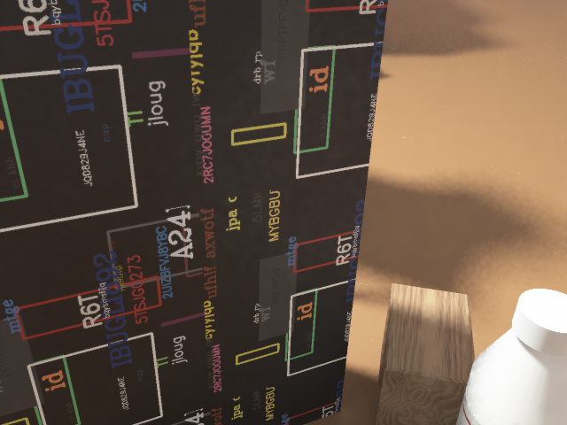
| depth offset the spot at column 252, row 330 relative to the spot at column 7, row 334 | 62 millimeters |
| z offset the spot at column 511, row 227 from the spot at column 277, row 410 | 249 millimeters |
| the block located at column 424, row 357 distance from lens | 339 millimeters |
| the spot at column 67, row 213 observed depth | 235 millimeters |
